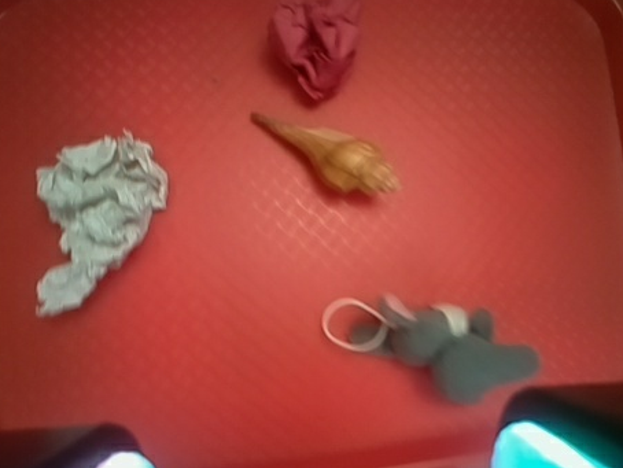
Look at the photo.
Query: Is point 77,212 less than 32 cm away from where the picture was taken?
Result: Yep.
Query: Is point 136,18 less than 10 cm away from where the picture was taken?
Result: Nope.
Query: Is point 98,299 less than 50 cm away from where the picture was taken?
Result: Yep.
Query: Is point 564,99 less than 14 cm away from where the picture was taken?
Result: Nope.
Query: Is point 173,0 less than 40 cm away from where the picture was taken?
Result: Yep.
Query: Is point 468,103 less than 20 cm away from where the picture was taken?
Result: Nope.
